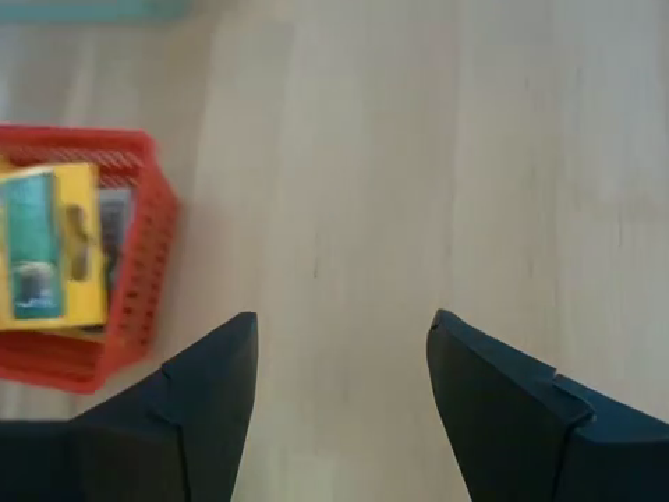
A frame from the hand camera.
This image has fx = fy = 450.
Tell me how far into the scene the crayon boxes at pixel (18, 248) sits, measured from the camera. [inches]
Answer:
7.5 in
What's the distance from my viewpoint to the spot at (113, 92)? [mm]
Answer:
268 mm
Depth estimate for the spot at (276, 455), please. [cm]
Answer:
21.3 cm
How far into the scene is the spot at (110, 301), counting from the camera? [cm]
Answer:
18.7 cm
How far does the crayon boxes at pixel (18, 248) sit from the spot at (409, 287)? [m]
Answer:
0.180 m
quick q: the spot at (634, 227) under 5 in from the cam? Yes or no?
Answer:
no
